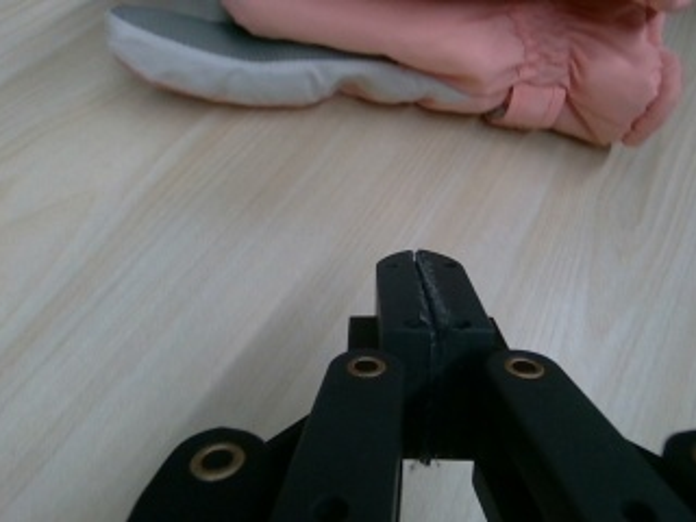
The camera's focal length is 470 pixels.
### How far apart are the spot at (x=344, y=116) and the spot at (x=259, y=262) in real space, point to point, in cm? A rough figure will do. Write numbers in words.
Seven centimetres

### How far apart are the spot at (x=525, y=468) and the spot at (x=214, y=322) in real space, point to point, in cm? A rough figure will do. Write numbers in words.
Eleven centimetres

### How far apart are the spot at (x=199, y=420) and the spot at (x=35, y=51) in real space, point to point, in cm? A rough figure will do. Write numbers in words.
Fifteen centimetres

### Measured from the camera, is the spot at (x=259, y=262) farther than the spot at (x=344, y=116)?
No

